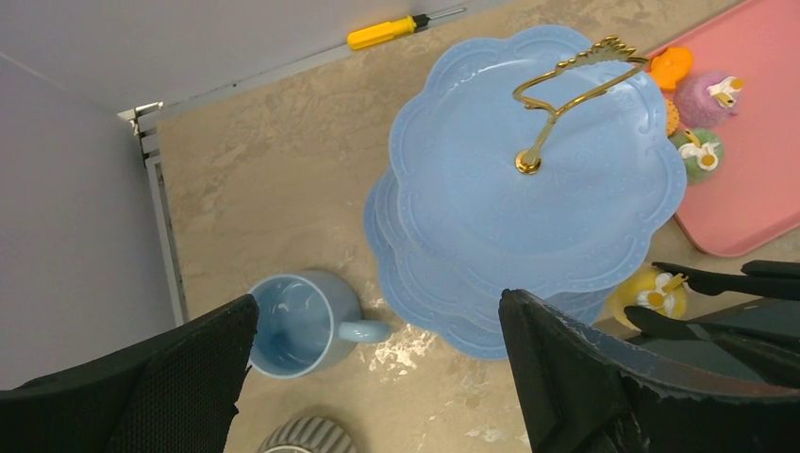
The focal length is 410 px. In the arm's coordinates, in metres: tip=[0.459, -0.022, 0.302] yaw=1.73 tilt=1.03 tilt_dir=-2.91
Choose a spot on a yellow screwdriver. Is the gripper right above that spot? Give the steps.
Yellow screwdriver: pixel (378, 33)
Going straight down, the gripper lands at: (432, 307)
Gap right in the picture ≈ -0.060 m
Gap up in the picture ≈ 0.325 m
Picture right, in the arm's axes = (cos(yaw), sin(yaw)) = (cos(1.73), sin(1.73)) = (-0.159, 0.987)
Picture up, in the arm's axes = (-sin(yaw), cos(yaw)) = (-0.987, -0.159)
Move = gap right * picture right + gap up * picture up = -0.060 * (-0.159, 0.987) + 0.325 * (-0.987, -0.159) = (-0.311, -0.111) m
New position = tip + move = (0.459, -0.022) + (-0.311, -0.111) = (0.148, -0.133) m
Length of the move = sqrt((-0.311)^2 + (-0.111)^2) = 0.330 m
Lined up (within 0.02 m)? 0.330 >= 0.02, so no
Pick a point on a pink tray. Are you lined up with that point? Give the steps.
Pink tray: pixel (740, 208)
Going straight down, the gripper lands at: (432, 307)
Gap right in the picture ≈ 0.309 m
Gap up in the picture ≈ 0.097 m
Picture right, in the arm's axes = (cos(yaw), sin(yaw)) = (cos(1.73), sin(1.73)) = (-0.159, 0.987)
Picture up, in the arm's axes = (-sin(yaw), cos(yaw)) = (-0.987, -0.159)
Move = gap right * picture right + gap up * picture up = 0.309 * (-0.159, 0.987) + 0.097 * (-0.987, -0.159) = (-0.145, 0.290) m
New position = tip + move = (0.459, -0.022) + (-0.145, 0.290) = (0.314, 0.268) m
Length of the move = sqrt((-0.145)^2 + 0.290^2) = 0.324 m
Lined up (within 0.02 m)? 0.324 >= 0.02, so no
